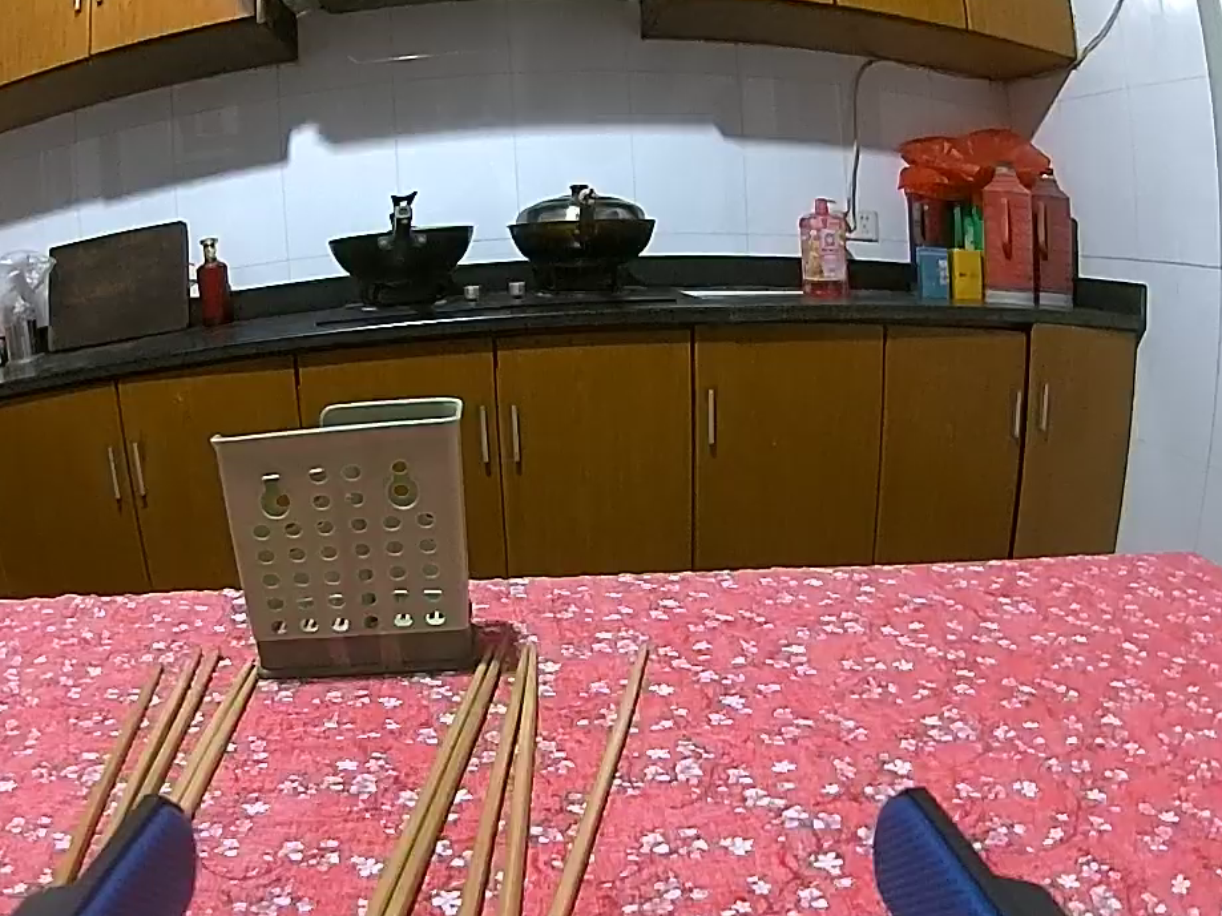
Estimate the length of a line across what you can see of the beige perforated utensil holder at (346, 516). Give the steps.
Real size ≈ 12.9 cm
Edge pixels: (235, 545), (464, 531)
Size in pixels = √((464 - 235)² + (545 - 531)²) = 229 px
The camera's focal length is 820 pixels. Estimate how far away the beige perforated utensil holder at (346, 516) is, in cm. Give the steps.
Distance = focal length × real size / size in pixels = 820 × 12.9 / 229 = 46.2 cm
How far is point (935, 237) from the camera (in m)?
1.891
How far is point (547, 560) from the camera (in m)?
1.655
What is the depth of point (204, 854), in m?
0.311
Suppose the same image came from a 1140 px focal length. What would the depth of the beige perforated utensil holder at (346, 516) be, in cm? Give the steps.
Distance = focal length × real size / size in pixels = 1140 × 12.9 / 229 = 64.2 cm
